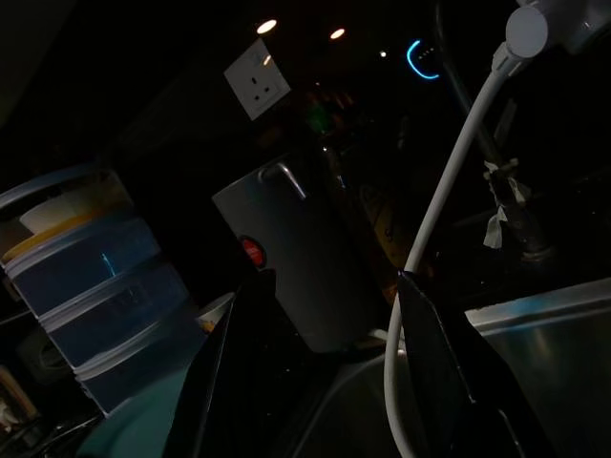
please estimate depth for the spot at pixel x=133, y=410
[millimeters] -> 598 mm
Let me know whether the spot at pixel x=294, y=303 is farther from the camera than 200 mm. -> yes
How far back from the lens is the spot at pixel x=200, y=440, in millimeters? -> 62 mm
Which one is closer to the lens, the spot at pixel x=11, y=113 or the spot at pixel x=121, y=344, in this image? -> the spot at pixel x=121, y=344
How far into the scene is the spot at pixel x=260, y=197, counting from the camera, in millimeters? -> 449 mm
What's the depth of the spot at pixel x=579, y=334 in this frame, in millimeters? -> 367 mm
